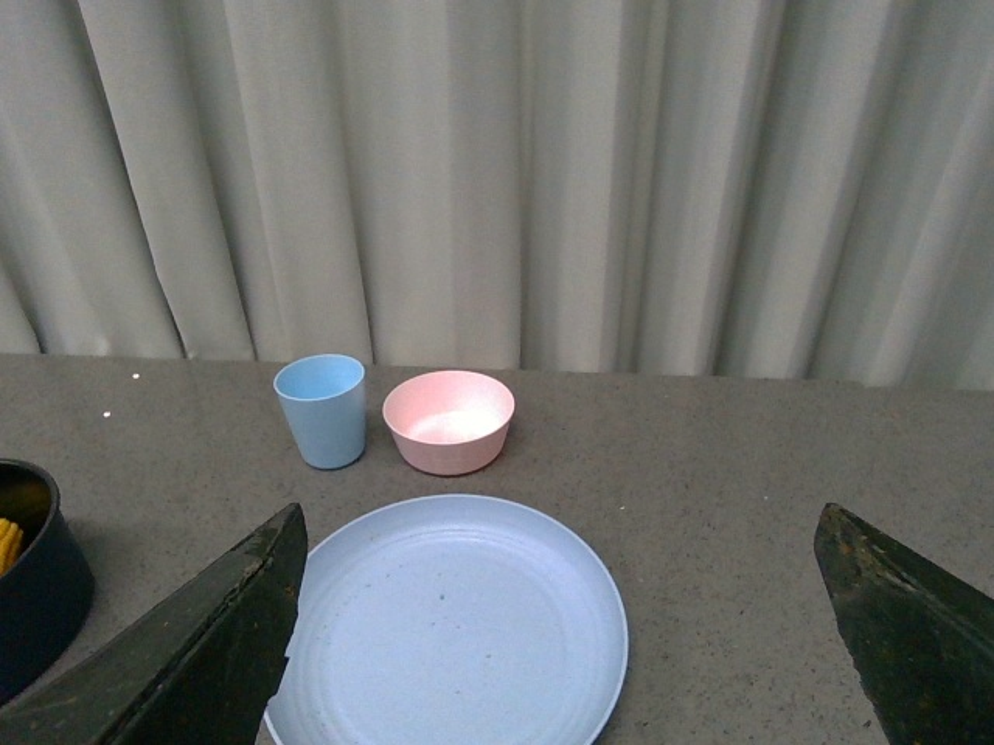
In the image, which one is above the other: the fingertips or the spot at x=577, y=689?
the fingertips
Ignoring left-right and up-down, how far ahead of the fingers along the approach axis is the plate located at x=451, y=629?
19.0 cm
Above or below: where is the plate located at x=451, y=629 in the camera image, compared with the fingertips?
below
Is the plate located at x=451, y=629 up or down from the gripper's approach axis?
down
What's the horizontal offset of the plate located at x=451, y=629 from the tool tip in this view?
3.9 cm to the left
